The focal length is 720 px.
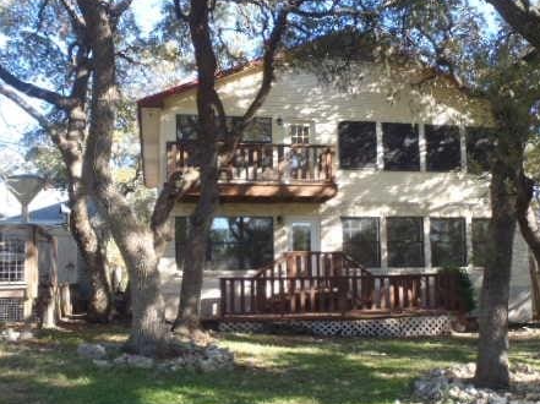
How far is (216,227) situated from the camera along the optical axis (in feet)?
60.0

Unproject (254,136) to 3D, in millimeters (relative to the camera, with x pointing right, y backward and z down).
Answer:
(-408, -18744, -1701)

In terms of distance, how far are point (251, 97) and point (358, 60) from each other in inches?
190

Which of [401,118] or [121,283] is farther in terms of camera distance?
[121,283]

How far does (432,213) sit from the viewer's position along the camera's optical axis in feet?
64.2

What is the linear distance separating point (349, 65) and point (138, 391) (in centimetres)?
863

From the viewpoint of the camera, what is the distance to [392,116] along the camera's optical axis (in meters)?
19.8

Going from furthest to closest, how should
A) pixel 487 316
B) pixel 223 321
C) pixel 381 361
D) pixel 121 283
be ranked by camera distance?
pixel 121 283
pixel 223 321
pixel 381 361
pixel 487 316

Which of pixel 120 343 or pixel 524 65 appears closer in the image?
pixel 524 65

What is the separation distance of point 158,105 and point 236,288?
4.94 m

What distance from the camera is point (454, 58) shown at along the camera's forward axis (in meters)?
13.3

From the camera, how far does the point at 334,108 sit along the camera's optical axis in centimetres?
1946

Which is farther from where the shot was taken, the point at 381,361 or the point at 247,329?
the point at 247,329

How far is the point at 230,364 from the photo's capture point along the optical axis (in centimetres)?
1075

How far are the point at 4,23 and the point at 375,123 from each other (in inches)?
380

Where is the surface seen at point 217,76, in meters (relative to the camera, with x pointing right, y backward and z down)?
(-1.27, -17.61, -3.05)

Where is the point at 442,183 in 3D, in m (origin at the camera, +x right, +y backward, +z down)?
(4.81, -19.81, -0.53)

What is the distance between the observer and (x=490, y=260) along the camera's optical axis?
28.6 ft

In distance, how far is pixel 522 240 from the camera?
2014 cm

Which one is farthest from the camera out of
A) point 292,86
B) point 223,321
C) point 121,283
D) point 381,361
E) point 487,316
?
point 121,283

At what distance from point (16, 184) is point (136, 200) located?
74.7 ft

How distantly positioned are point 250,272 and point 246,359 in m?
6.76

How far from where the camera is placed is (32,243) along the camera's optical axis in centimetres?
1442
